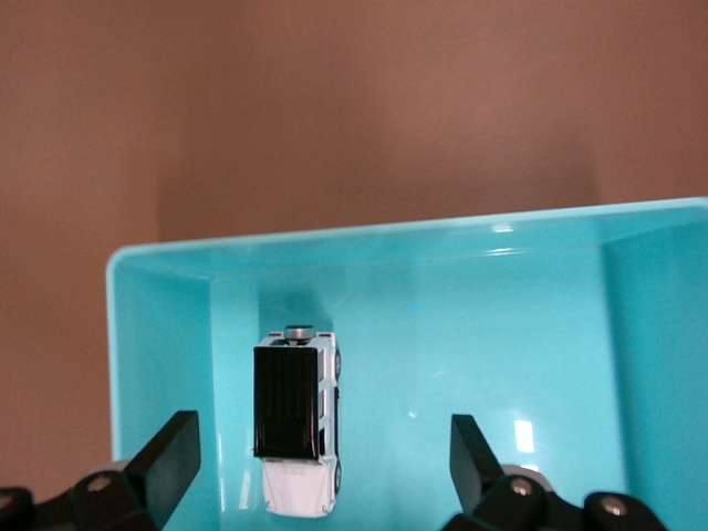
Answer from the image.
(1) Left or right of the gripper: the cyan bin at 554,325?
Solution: Right, as far as I can tell.
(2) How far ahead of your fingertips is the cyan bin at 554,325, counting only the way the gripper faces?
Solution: Approx. 135mm.
